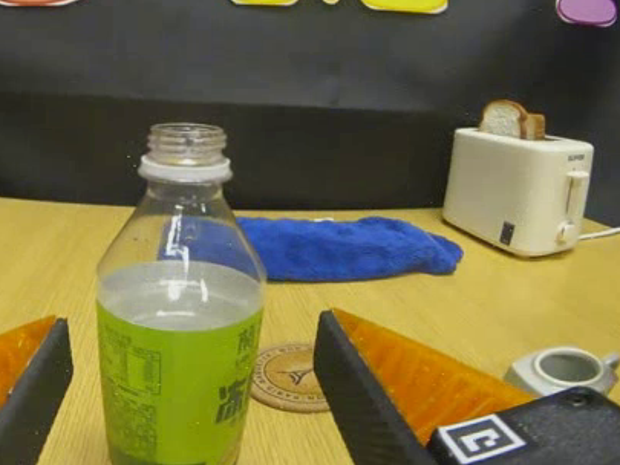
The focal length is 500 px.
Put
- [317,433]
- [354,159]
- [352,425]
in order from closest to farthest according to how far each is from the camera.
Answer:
[352,425] → [317,433] → [354,159]

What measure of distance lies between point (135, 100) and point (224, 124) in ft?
0.416

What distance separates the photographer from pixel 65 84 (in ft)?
1.837

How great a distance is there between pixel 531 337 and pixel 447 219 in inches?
13.43

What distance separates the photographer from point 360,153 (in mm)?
687

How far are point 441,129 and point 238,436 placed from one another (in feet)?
2.048

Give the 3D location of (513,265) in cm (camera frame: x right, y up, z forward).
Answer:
(24.4, -5.6, 54.5)

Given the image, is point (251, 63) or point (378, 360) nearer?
point (378, 360)

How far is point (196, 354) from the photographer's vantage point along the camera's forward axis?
0.132 m

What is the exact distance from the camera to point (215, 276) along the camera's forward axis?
0.135m

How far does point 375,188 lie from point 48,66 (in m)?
0.513

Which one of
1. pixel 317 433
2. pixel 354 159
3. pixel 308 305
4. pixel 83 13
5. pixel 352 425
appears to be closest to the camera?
pixel 352 425

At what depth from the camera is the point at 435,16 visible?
0.624m

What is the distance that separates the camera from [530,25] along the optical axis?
654 mm

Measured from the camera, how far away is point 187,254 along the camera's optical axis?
132 mm

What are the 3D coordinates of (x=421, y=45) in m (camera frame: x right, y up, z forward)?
(0.172, 0.289, 0.635)

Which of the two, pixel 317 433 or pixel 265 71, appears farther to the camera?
pixel 265 71

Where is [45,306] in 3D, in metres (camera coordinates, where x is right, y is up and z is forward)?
(-0.204, -0.078, 0.345)

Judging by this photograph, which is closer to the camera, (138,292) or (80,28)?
(138,292)

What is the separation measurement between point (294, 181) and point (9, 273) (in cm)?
41.3

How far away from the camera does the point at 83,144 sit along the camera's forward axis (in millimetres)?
605

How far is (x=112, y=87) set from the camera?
575 mm

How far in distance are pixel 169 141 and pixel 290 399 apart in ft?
0.694
